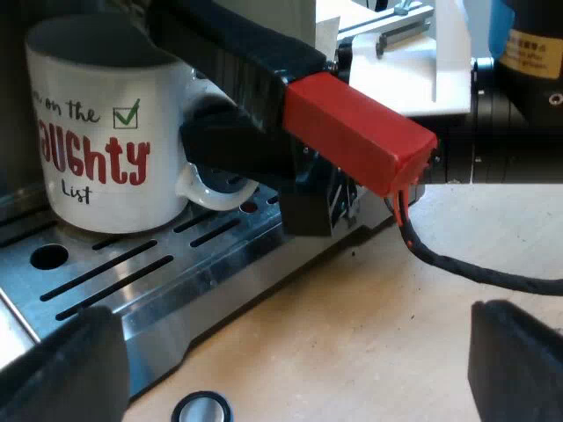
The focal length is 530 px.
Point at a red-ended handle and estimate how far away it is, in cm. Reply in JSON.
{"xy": [380, 147], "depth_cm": 15.0}
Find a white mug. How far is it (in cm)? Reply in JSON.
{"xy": [114, 98], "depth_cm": 23.5}
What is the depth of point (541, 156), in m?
0.239
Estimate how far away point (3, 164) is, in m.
0.301
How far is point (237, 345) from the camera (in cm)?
32.2
